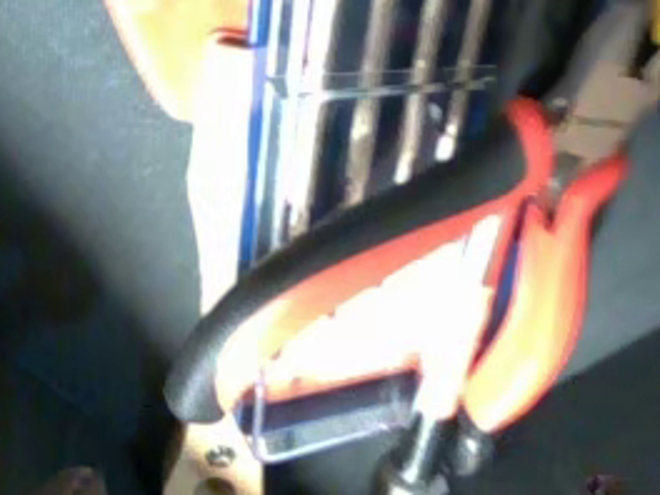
please estimate depth for the surface at x=61, y=196
Tell me briefly. -> Somewhere near 173 mm.
please estimate depth for the surface at x=53, y=126
Tell me briefly. -> Somewhere near 166 mm.
please estimate depth for the surface at x=416, y=181
Tell me briefly. -> Somewhere near 126 mm.
